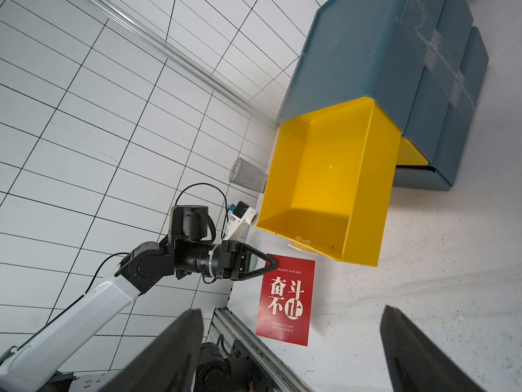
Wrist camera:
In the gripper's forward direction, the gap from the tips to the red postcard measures 22 centimeters.
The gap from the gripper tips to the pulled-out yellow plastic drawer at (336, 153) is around 27 centimeters.
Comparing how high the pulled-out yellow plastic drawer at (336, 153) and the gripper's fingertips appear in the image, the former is higher.
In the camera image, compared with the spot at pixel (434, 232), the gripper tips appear lower.
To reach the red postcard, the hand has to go left.
